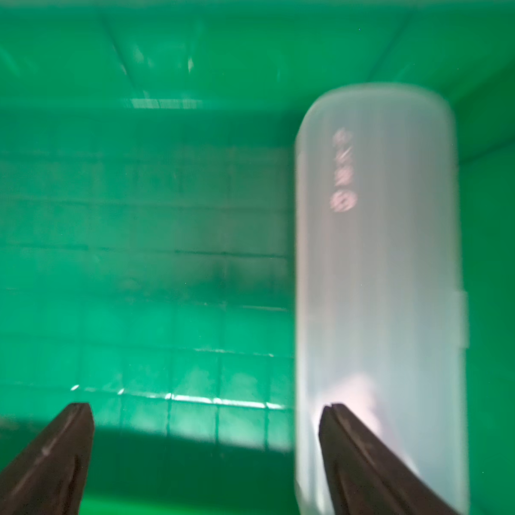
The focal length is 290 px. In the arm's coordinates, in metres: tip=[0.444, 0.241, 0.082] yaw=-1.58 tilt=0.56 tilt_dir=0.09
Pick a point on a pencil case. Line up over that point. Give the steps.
Pencil case: pixel (377, 267)
Where the gripper would land: (226, 365)
Offset right in the picture ~ 0.078 m
Offset up in the picture ~ 0.051 m
Picture right, in the arm's axes = (cos(yaw), sin(yaw)) = (cos(-1.58), sin(-1.58)) = (-0.009, -1.000)
Picture up, in the arm's axes = (-sin(yaw), cos(yaw)) = (1.000, -0.009)
Move = offset right * picture right + offset up * picture up = 0.078 * (-0.009, -1.000) + 0.051 * (1.000, -0.009) = (0.050, -0.078) m
New position = tip + move = (0.444, 0.241) + (0.050, -0.078) = (0.494, 0.163) m
Length of the move = sqrt(0.050**2 + (-0.078)**2) = 0.093 m
Lined up already (within 0.02 m)? 0.093 >= 0.02, so no
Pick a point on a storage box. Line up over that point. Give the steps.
Storage box: pixel (37, 89)
Where the gripper would land: (226, 365)
Offset right in the picture ~ -0.108 m
Offset up in the picture ~ 0.147 m
Picture right, in the arm's axes = (cos(yaw), sin(yaw)) = (cos(-1.58), sin(-1.58)) = (-0.009, -1.000)
Picture up, in the arm's axes = (-sin(yaw), cos(yaw)) = (1.000, -0.009)
Move = offset right * picture right + offset up * picture up = -0.108 * (-0.009, -1.000) + 0.147 * (1.000, -0.009) = (0.148, 0.107) m
New position = tip + move = (0.444, 0.241) + (0.148, 0.107) = (0.592, 0.348) m
Length of the move = sqrt(0.148**2 + 0.107**2) = 0.183 m
Lined up already (within 0.02 m)? 0.183 >= 0.02, so no
